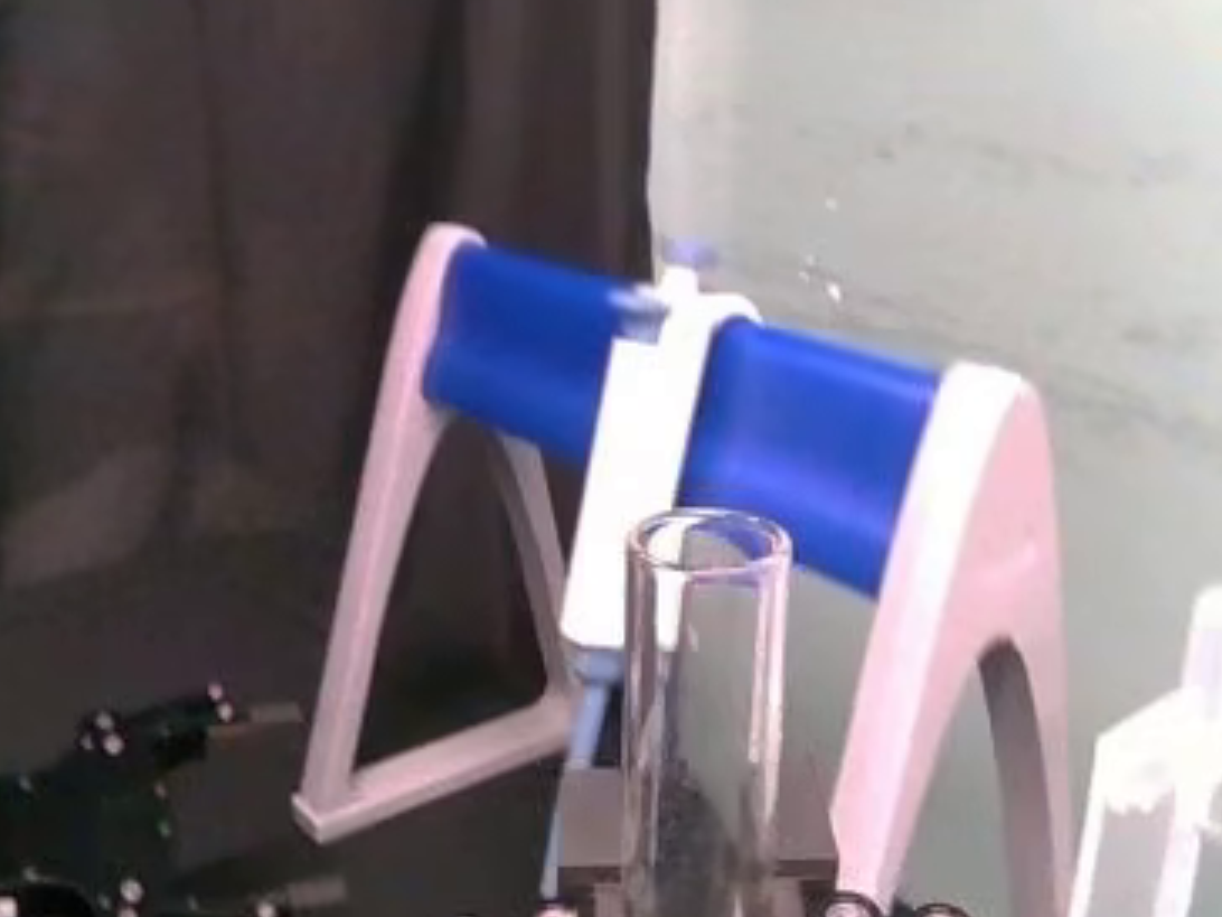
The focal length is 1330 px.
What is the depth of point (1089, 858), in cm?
35.8
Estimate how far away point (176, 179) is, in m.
0.836
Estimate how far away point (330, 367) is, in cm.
93.3
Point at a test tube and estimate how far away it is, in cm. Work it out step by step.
Location: (706, 569)
Edges: (627, 797), (775, 802)
Span in the image = √((775 − 627)² + (802 − 797)²) = 148 px
Actual span ≈ 1.6 cm
Distance from the camera = focal length × actual span / span in the image = 1330 × 1.6 / 148 = 14.4 cm
